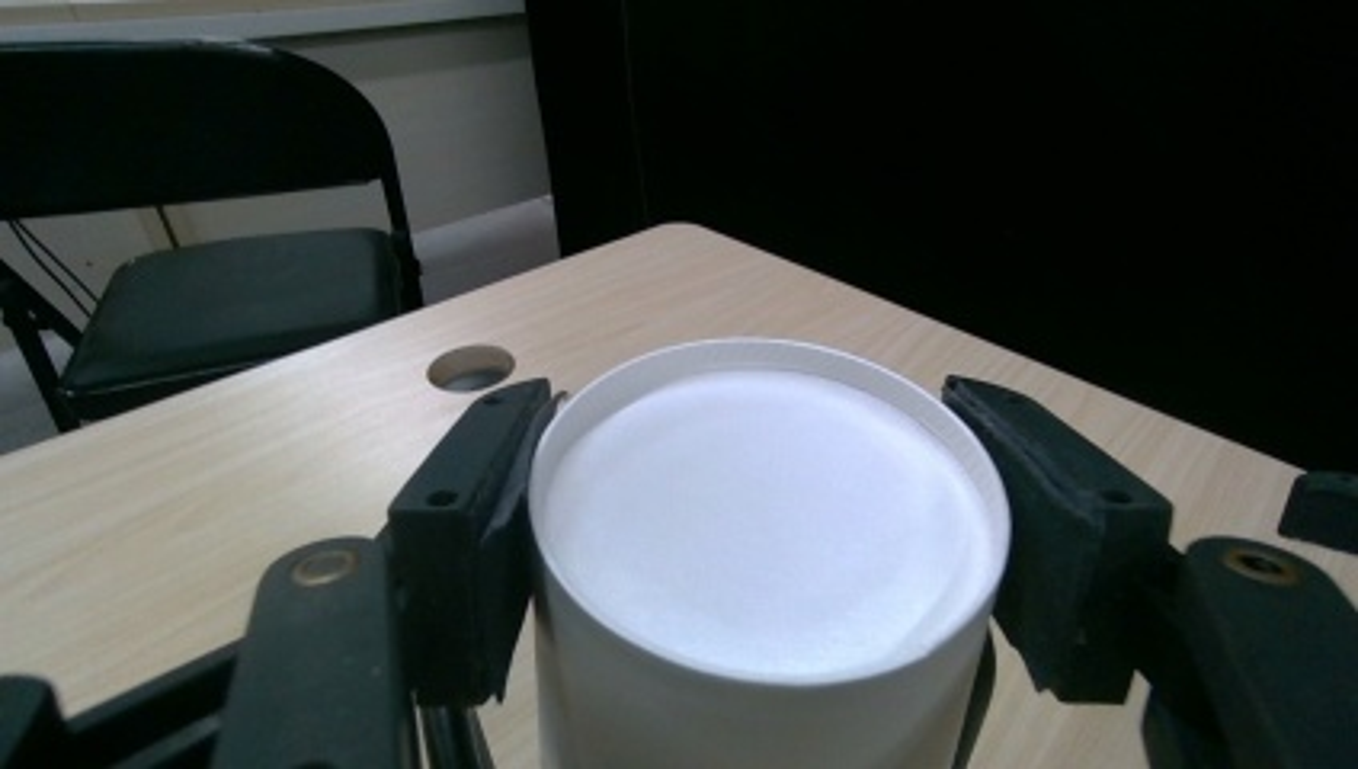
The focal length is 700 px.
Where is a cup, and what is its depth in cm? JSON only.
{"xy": [770, 507], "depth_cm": 8.2}
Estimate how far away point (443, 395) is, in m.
0.382
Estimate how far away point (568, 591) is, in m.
0.071
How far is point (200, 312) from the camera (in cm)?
90.6
